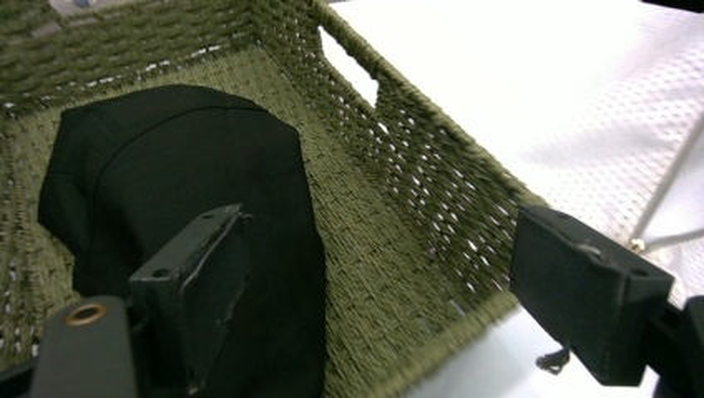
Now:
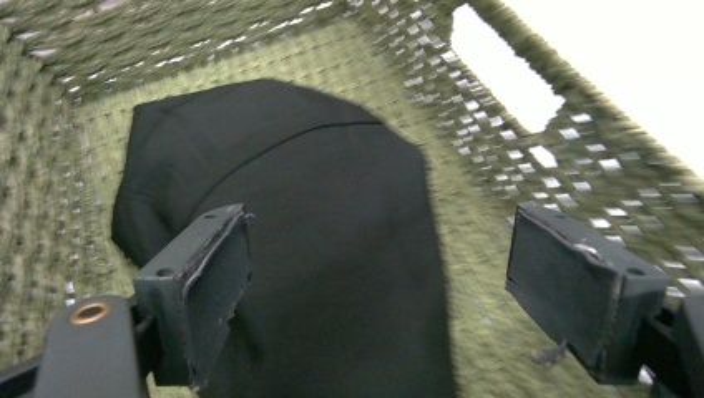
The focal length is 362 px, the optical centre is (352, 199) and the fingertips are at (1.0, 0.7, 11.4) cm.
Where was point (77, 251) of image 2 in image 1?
[4, 229]
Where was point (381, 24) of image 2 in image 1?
[280, 47]
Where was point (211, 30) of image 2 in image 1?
[137, 55]
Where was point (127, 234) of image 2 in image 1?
[50, 211]
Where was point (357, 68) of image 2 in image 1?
[264, 82]
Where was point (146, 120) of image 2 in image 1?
[71, 118]
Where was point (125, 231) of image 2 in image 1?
[49, 208]
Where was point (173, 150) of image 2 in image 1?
[90, 134]
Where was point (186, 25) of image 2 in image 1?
[114, 50]
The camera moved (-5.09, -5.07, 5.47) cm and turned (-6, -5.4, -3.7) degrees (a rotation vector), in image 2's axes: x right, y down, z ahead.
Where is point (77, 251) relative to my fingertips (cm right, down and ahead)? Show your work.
In image 1: (4, 229)
Lens distortion: small
With the camera's turn undone = (4, 229) rotated by (6, 5.4, 3.7) degrees = (64, 170)
Shift in y = 170 - 251 = -81 px
Pixels from centre = 170 - 199 = -29 px
Depth = (focal length * move down - pixels from centre * move ahead) / shift = (362 * (-5.07) - (-29) * 5.47) / (-81) = (-1835.34 - (-158.63)) / (-81) = -1676.71 / (-81) = 20.7 cm
Right of the camera ≈ -15.9 cm
Down from the camera ≈ 3.0 cm
Offset = (right, down, depth) - fingertips = (-15.9, 3.0, 20.7) - (1.0, 0.7, 11.4) = (-16.9, 2.3, 9.3) cm
Between the fingers? no
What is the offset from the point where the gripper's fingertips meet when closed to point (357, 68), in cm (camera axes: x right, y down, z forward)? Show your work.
In image 1: (264, 82)
Lens distortion: small
With the camera's turn undone = (264, 82) rotated by (6, 5.4, 3.7) degrees = (306, 36)
Shift in x = 306 - 357 = -51 px
Pixels from centre = 306 - 352 = -46 px
Depth = (focal length * move right - pixels from centre * move ahead) / shift = (362 * (-5.09) - (-46) * 5.47) / (-51) = (-1842.58 - (-251.62)) / (-51) = -1590.96 / (-51) = 31.2 cm
Right of the camera = (x - centre x) * depth / focal length = (357 - 352) * 31.2 / 362 = 0.4 cm
Down from the camera = (y - centre y) * depth / focal length = (68 - 199) * 31.2 / 362 = -11.3 cm
Offset = (right, down, depth) - fingertips = (0.4, -11.3, 31.2) - (1.0, 0.7, 11.4) = (-0.6, -12.0, 19.8) cm
Between the fingers? no
